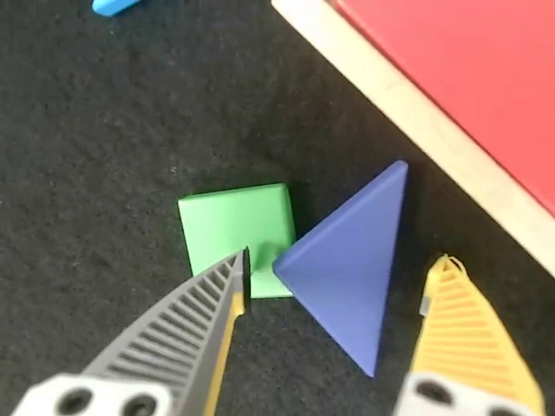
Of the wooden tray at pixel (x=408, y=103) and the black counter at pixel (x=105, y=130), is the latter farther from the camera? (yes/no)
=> Yes
